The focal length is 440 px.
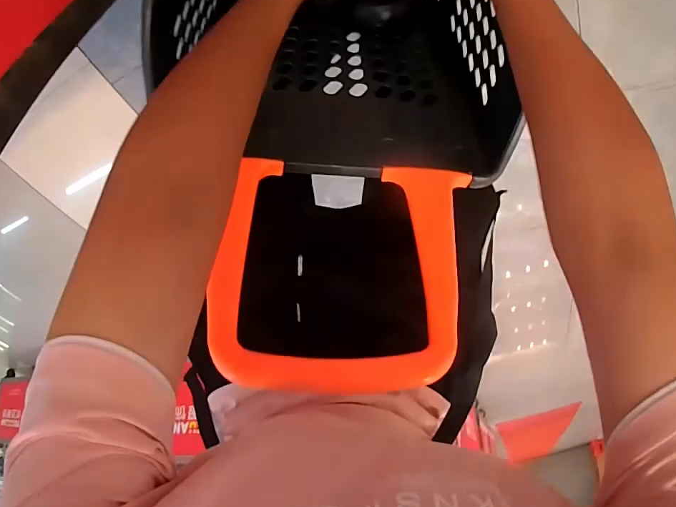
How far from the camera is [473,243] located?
55.0 centimetres

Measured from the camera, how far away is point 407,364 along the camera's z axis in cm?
38.4

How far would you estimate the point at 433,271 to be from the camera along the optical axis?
42.9 centimetres

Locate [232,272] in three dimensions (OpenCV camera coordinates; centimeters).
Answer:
(-9.5, 1.7, 38.9)

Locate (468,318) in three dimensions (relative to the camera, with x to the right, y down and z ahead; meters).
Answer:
(0.160, 0.080, 0.521)

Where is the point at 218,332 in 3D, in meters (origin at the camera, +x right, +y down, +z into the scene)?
(-0.104, 0.070, 0.371)

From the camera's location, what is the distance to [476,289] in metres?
0.538

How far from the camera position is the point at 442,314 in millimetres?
408

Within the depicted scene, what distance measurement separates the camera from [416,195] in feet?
1.537

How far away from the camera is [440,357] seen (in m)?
0.390

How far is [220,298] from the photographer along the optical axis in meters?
0.379

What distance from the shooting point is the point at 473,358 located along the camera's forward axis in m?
0.504
